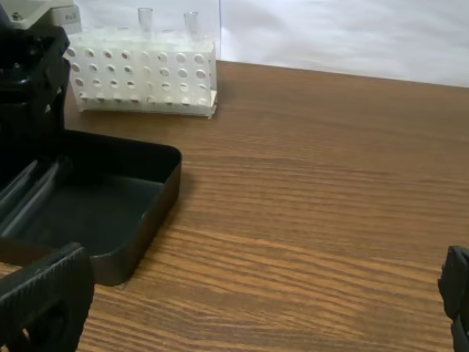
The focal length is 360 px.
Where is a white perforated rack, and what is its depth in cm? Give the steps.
Pixel: (141, 71)
Edges: (141, 30), (141, 111)
Span in the image = 111 − 30 = 81 px
Actual span ≈ 10.1 cm
Distance = focal length × actual span / span in the image = 360 × 10.1 / 81 = 44.9 cm
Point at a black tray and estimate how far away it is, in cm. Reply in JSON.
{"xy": [104, 211], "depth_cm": 32.6}
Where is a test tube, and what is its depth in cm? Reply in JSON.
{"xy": [195, 34], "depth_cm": 45.3}
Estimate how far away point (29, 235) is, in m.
0.30
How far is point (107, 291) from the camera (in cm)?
26.2
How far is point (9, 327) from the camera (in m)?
0.07
